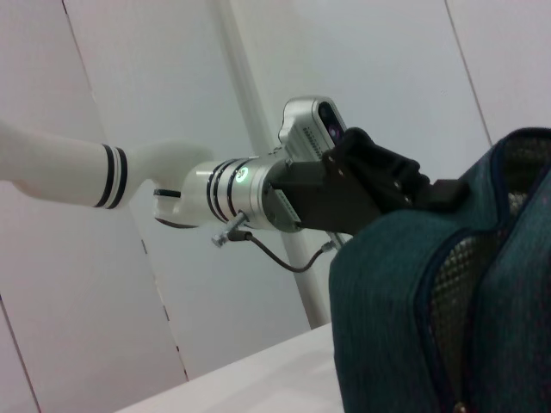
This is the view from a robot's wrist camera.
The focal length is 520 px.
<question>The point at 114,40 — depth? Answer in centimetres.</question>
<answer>The point at 114,40 sits about 134.3 cm away.</answer>
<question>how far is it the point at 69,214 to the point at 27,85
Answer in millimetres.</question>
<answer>339 mm or so.</answer>
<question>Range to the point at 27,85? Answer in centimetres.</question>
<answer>It's 132.3 cm away.</answer>
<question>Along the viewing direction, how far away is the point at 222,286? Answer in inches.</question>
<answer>55.2 in from the camera.</answer>
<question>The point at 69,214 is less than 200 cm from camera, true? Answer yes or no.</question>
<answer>Yes.</answer>
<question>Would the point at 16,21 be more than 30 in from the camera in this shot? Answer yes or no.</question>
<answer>Yes.</answer>
